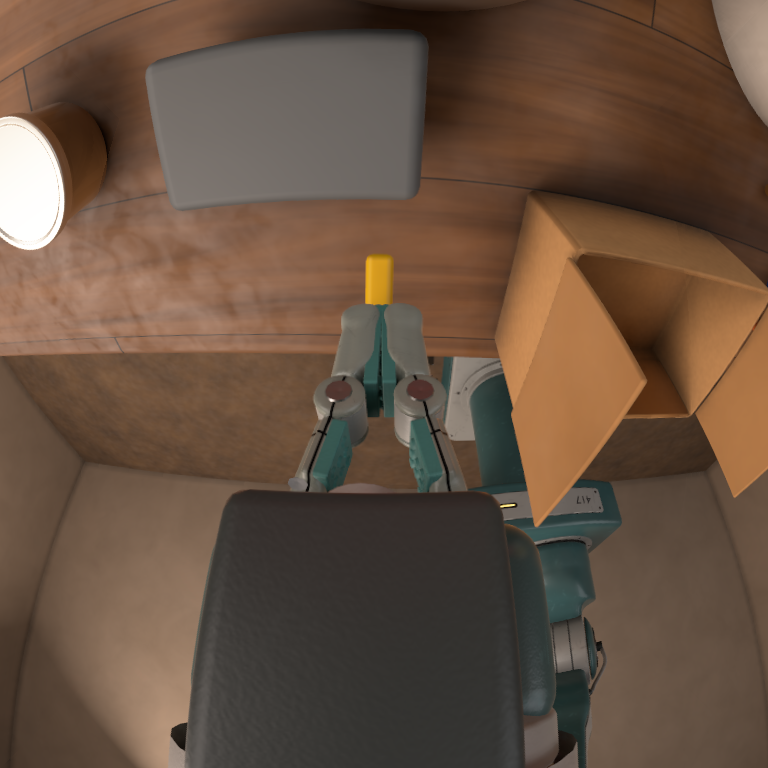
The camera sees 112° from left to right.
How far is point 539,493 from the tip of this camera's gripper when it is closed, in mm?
149

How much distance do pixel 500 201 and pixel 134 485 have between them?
253.6 cm

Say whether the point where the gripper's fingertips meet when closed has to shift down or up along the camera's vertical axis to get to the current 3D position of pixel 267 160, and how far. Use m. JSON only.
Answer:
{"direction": "up", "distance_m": 0.098}

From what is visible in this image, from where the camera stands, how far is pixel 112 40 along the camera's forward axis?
0.462 ft

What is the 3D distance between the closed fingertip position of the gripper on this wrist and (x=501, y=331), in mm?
217

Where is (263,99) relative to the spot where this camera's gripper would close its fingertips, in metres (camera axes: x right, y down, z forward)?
(-0.055, -0.119, 0.022)

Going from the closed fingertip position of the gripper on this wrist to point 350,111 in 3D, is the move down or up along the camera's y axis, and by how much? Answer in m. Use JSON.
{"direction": "up", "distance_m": 0.112}

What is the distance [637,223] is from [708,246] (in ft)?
0.22

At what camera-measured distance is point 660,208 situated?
23.0 cm

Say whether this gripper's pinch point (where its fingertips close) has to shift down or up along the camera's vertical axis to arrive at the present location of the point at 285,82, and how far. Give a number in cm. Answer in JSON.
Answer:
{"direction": "up", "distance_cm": 12.4}

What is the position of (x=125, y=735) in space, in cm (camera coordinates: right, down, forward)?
(-125.5, 170.6, 104.1)

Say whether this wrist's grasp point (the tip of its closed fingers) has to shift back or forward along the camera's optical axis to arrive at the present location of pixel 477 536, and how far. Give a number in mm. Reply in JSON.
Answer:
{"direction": "back", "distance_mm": 83}

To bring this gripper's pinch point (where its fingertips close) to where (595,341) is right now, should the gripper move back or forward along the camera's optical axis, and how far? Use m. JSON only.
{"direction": "forward", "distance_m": 0.034}

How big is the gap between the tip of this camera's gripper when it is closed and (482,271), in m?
0.20

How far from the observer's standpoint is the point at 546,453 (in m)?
0.20

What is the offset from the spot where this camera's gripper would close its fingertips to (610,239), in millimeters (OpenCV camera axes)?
(129, -70, 66)

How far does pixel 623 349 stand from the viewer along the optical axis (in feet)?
0.43

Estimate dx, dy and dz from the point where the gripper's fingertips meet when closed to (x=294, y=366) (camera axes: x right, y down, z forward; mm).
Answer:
(-333, -53, 1314)

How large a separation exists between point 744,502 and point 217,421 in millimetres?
3171

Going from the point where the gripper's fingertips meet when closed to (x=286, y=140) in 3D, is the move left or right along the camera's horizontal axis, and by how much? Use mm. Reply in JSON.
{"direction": "left", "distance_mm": 46}
